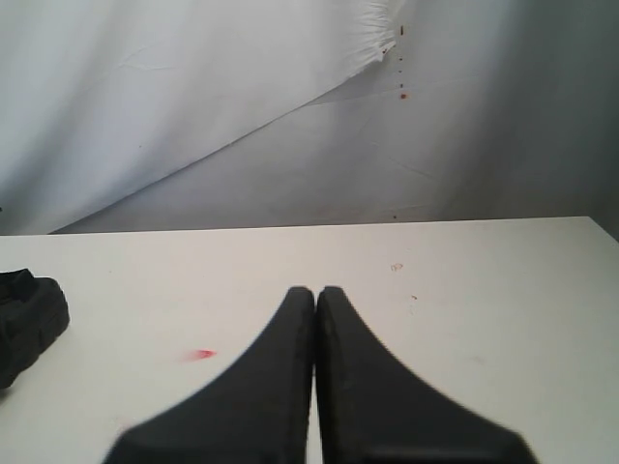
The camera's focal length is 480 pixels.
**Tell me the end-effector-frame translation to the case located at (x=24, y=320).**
0.249 m to the left, 0.164 m down, 0.267 m forward

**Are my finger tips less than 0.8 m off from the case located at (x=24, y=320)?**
yes

